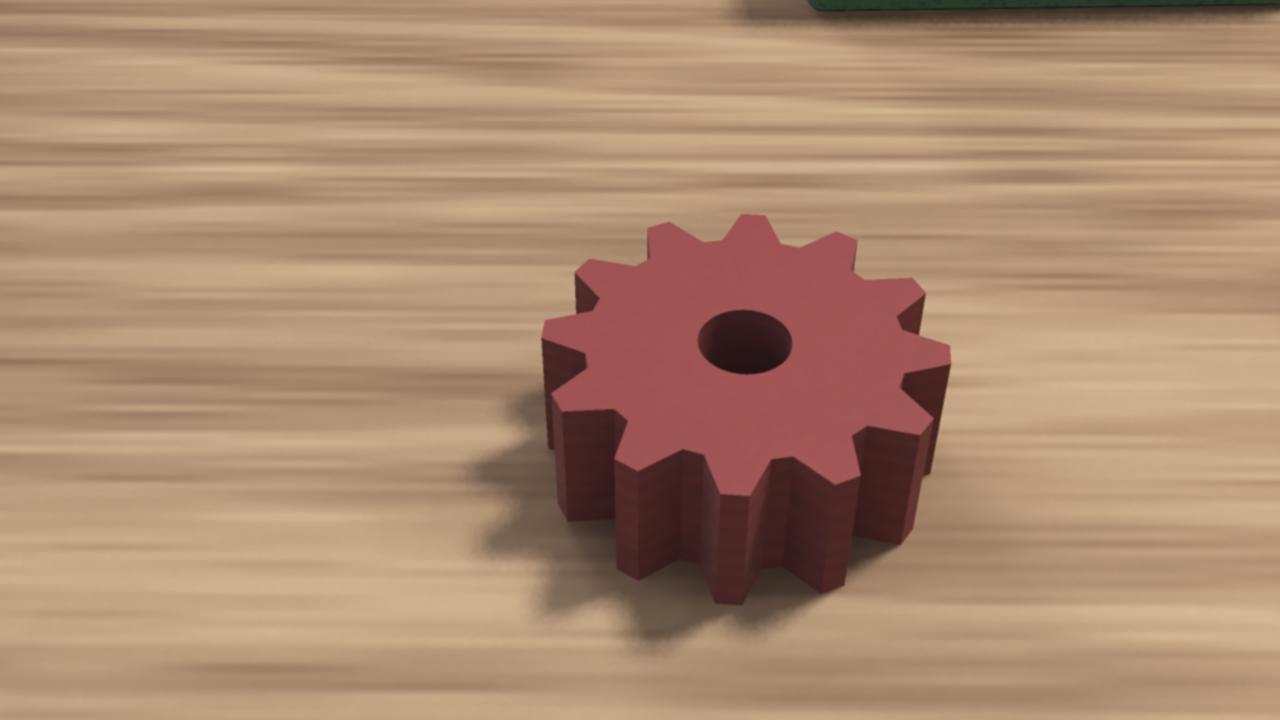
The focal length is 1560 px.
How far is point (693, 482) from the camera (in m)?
0.20
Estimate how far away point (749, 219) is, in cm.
22.7
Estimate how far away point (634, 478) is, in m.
0.19
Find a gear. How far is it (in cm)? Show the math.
Position in the image: (739, 436)
Endpoints: (546, 422), (944, 397)
Size in pixels = √((944 - 546)² + (422 - 397)²) = 399 px
Actual size ≈ 5.3 cm
Distance from the camera = focal length · actual size / size in pixels = 1560 · 5.3 / 399 = 20.7 cm
